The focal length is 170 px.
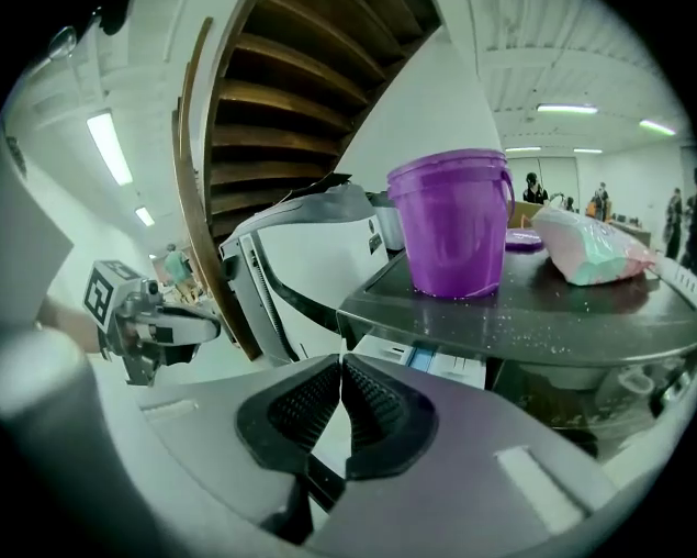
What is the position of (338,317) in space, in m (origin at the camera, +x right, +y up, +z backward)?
(-0.015, -0.058, -0.244)

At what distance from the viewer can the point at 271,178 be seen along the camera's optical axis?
46.55 inches

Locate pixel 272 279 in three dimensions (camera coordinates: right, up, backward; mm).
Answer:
(-249, -2, -517)

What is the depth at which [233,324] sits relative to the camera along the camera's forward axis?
1225 mm

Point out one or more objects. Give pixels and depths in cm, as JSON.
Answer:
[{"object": "bucket", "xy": [452, 223], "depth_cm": 15.8}]

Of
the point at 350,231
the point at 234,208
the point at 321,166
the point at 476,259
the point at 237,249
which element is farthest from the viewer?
the point at 321,166

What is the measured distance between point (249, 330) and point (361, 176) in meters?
1.77

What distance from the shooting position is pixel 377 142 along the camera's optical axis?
3.982 ft

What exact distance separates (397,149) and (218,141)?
1.34 metres

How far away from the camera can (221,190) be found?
3.279 ft

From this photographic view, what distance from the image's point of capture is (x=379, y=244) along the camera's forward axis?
2.088 feet

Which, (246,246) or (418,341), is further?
(246,246)

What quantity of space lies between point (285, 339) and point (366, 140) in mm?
1689

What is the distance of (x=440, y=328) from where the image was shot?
15.8 centimetres

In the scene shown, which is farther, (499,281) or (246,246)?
(246,246)

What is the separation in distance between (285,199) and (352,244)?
0.30 m

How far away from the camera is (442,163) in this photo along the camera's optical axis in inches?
5.18

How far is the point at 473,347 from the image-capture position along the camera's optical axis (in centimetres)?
12.7
